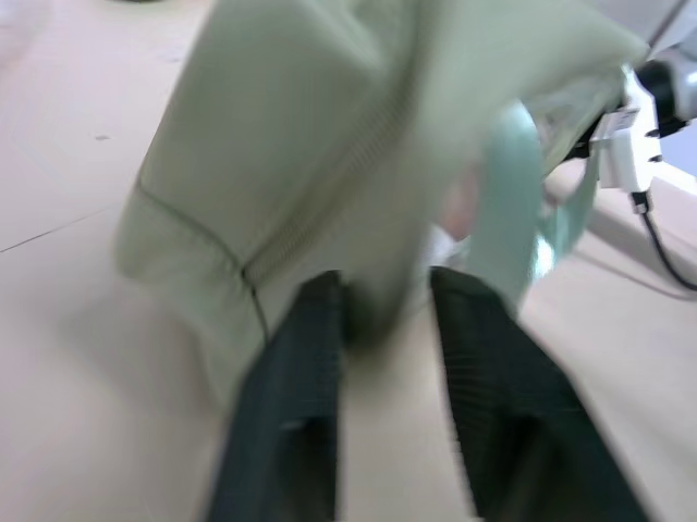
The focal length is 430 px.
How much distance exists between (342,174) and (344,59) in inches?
0.94

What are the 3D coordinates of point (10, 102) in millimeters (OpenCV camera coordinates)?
(-218, -100, 270)

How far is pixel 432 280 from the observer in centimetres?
9.5

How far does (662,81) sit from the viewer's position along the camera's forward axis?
11.31 inches

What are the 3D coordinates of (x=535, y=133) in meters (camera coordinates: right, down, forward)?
(0.042, -0.029, 0.099)

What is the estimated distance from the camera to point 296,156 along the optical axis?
0.10 meters

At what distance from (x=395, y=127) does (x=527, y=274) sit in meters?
0.06

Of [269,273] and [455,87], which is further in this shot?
[269,273]

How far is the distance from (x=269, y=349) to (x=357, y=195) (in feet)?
0.14

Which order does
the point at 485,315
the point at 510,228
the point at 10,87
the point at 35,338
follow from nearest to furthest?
1. the point at 485,315
2. the point at 510,228
3. the point at 35,338
4. the point at 10,87

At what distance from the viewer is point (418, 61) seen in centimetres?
8.6

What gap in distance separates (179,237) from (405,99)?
7.6 cm

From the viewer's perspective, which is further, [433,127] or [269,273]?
[269,273]

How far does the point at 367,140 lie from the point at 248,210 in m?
0.04

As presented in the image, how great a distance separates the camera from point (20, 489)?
0.430ft

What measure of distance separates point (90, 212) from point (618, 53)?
23.9cm

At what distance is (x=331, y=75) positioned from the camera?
91 millimetres

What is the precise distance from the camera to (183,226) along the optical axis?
0.402 ft

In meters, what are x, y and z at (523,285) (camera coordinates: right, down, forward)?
(0.046, 0.007, 0.116)

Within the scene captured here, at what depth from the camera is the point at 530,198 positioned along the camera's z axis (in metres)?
0.10

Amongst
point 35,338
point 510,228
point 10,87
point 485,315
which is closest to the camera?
point 485,315

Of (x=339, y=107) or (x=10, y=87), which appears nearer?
(x=339, y=107)

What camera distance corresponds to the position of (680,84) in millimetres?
286
